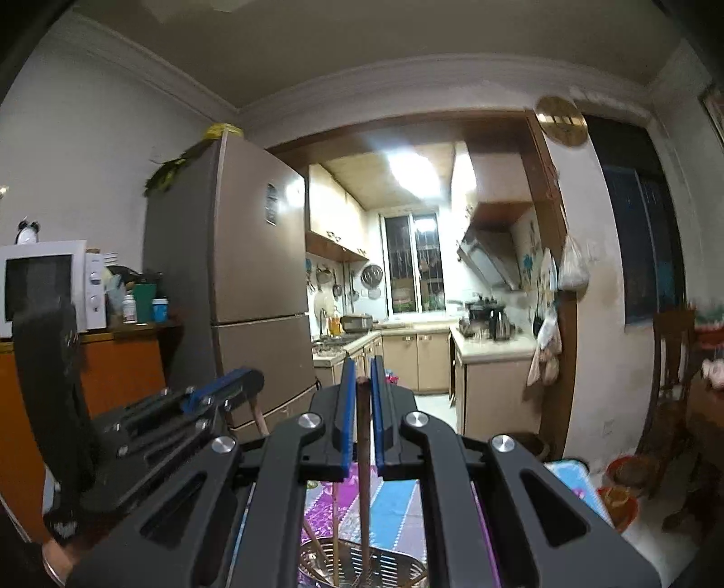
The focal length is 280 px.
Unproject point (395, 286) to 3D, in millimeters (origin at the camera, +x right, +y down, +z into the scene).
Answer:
(418, -156, 3612)

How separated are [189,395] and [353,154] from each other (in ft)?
5.86

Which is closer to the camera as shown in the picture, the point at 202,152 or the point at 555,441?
the point at 202,152

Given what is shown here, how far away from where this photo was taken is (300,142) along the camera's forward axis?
4.785 ft

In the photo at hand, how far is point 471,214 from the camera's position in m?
1.75

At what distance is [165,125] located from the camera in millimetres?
1015

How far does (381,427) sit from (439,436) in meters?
0.02

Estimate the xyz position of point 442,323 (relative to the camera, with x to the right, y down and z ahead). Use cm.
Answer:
(89.6, 28.1, 307.2)

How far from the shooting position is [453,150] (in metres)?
2.06

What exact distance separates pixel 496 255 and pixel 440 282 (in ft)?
4.86

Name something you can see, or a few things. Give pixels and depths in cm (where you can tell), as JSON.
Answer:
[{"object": "colourful floral cloth", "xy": [393, 501], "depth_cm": 46.4}, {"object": "tall fridge", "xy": [253, 280], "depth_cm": 95.4}, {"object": "basket", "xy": [389, 564]}, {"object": "microwave", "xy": [46, 284]}]

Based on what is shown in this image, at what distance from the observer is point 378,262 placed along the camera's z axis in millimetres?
3581

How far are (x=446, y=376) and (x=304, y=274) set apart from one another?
2228 millimetres

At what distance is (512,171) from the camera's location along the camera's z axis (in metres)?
1.40

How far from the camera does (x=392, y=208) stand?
355.6 centimetres

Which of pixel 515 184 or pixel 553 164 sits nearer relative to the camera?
pixel 553 164

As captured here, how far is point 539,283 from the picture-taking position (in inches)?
59.29

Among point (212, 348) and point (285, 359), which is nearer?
point (212, 348)
